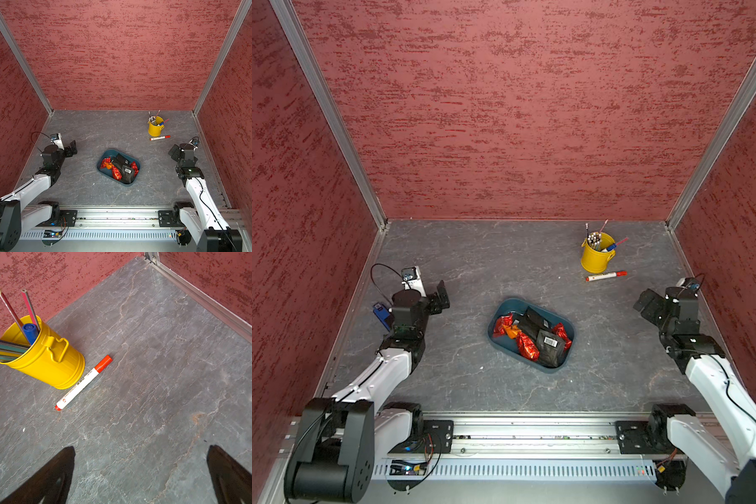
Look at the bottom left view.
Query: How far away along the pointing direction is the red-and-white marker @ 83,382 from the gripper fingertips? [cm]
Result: Close to 18.9 centimetres.
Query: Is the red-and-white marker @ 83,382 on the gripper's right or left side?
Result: Left, I think.
